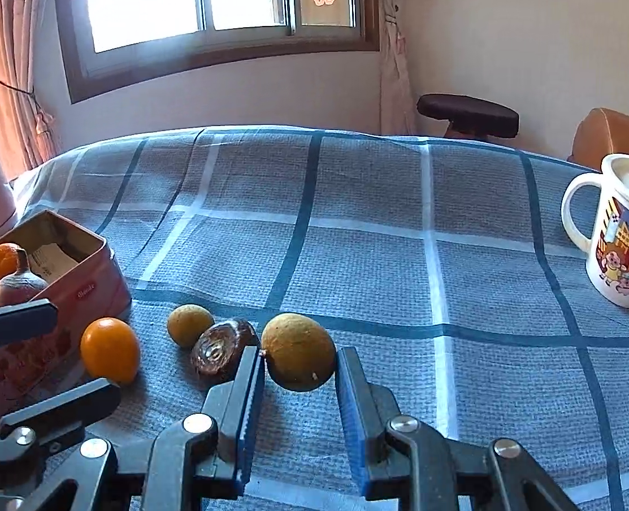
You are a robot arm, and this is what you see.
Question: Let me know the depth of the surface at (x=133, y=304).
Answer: Approximately 221mm.

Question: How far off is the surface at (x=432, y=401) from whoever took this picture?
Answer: Approximately 153mm.

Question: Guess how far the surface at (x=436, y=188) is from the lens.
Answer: Approximately 287mm.

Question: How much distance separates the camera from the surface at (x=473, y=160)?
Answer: Approximately 288mm.

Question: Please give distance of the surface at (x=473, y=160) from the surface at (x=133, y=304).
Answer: Approximately 309mm.

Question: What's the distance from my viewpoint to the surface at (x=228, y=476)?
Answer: Approximately 63mm.

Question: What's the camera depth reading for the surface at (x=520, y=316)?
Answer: Approximately 199mm.

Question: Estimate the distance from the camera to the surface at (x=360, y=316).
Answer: Approximately 206mm.

